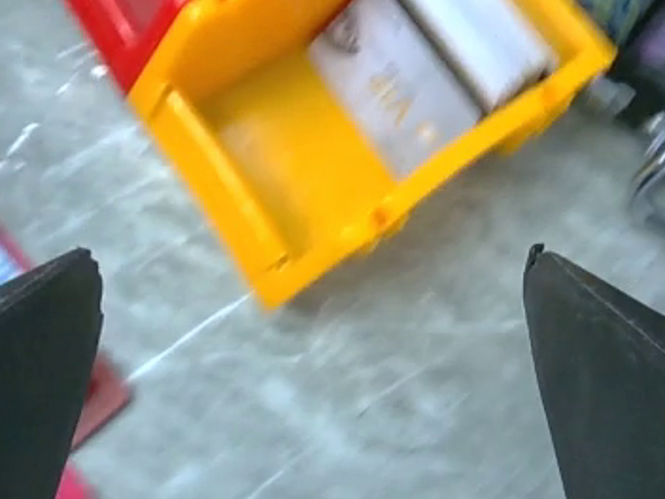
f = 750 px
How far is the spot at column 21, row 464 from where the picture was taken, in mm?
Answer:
117 millimetres.
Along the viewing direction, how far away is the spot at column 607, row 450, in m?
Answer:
0.108 metres.
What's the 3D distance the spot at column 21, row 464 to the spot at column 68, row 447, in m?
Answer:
0.019 metres.
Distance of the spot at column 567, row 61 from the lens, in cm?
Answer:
31.7 centimetres.
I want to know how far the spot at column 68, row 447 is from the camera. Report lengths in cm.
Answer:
13.6 centimetres.
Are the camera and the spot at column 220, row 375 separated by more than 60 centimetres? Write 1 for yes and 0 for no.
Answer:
0
